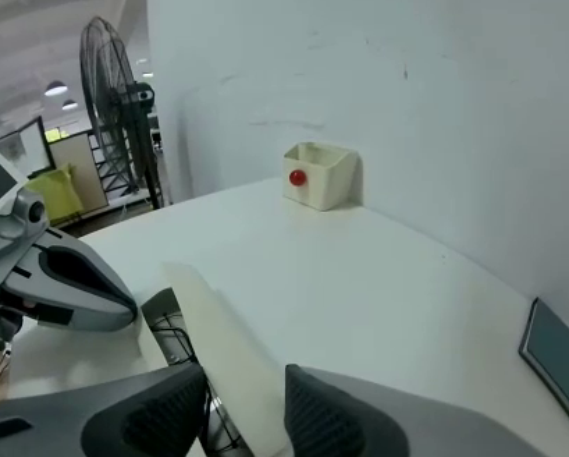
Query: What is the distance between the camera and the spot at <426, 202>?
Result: 36.6 cm.
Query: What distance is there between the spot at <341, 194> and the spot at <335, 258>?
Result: 18.9 cm.
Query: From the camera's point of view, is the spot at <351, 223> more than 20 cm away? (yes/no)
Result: Yes.
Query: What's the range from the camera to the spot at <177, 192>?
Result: 150.0 cm.
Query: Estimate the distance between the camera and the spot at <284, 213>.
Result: 40.6 cm.
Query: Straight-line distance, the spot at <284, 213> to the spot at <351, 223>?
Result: 12.4 cm.
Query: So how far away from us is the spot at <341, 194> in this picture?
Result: 44.4 cm.
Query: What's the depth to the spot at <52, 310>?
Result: 8.3 cm.
